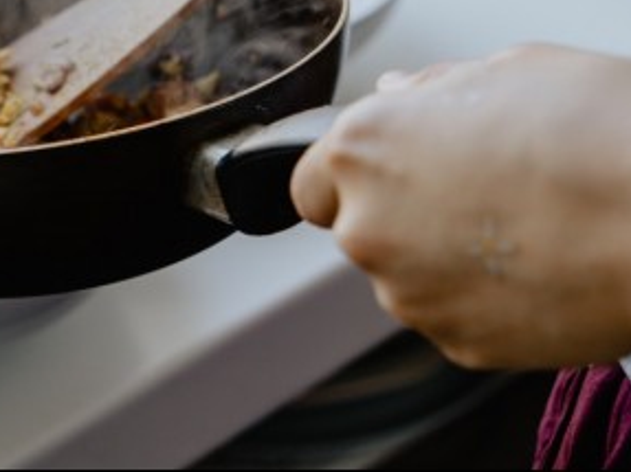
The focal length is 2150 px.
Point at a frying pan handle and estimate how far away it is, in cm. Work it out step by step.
Pixel: (260, 172)
Edges: (216, 216), (324, 108)
Size in pixels = √((324 − 216)² + (216 − 108)²) = 153 px
True size ≈ 4.8 cm
Distance = focal length × true size ÷ size in pixels = 2150 × 4.8 ÷ 153 = 67.5 cm
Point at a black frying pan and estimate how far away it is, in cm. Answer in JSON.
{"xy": [53, 181], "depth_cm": 71.9}
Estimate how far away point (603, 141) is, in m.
0.593
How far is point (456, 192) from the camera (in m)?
0.605
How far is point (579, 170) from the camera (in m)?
0.592
